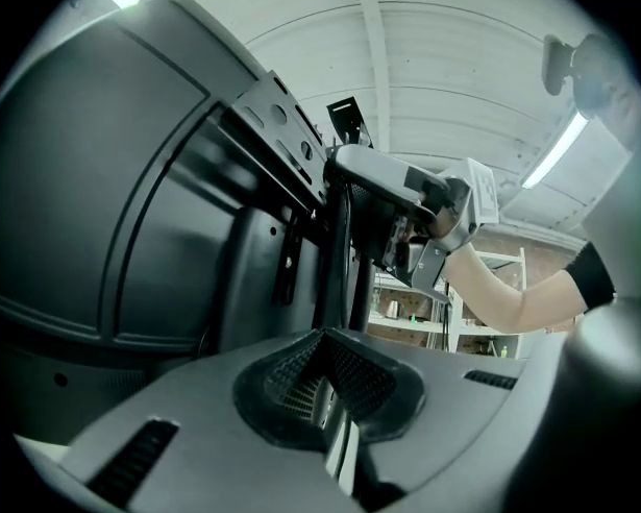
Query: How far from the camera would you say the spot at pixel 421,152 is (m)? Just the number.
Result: 1.441
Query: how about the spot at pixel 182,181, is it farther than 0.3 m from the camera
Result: no
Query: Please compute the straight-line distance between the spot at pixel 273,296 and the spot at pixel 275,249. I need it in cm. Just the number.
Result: 7.2
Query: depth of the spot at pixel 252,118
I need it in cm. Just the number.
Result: 12.4
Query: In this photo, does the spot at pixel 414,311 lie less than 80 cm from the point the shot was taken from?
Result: no
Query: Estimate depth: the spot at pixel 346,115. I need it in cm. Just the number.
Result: 45.3
